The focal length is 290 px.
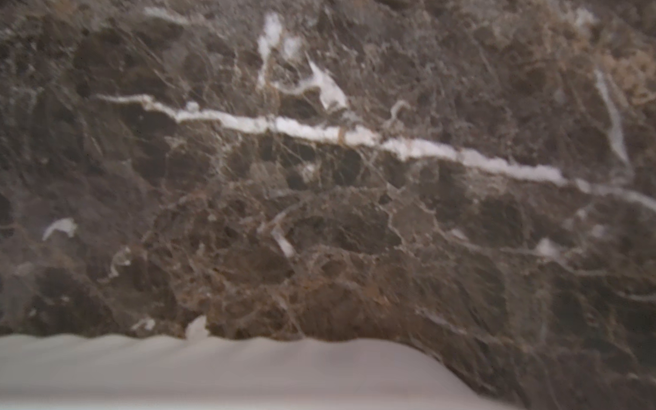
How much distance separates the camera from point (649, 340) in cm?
9.0

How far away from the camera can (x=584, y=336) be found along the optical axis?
9.2 centimetres

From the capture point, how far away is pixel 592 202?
98mm

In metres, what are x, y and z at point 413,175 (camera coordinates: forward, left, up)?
(0.104, -0.031, 0.010)

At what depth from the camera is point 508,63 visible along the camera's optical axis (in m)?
0.11

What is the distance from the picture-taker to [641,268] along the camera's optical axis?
0.306 feet

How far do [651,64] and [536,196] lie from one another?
64mm

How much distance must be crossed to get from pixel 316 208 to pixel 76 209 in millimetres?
88

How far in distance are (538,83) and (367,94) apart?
0.208ft

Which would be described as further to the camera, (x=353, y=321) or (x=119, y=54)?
(x=119, y=54)

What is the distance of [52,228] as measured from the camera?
0.370 ft

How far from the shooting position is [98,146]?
0.380 feet

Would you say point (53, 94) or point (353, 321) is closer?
point (353, 321)

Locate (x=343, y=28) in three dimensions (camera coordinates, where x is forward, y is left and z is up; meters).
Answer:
(0.114, -0.006, 0.062)

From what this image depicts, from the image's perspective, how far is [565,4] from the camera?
0.11 m

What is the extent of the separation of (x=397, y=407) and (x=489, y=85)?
109 millimetres

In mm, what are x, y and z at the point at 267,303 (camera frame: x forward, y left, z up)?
(103, 21, -33)

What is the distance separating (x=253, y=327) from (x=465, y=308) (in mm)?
75

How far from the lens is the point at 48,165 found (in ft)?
0.38
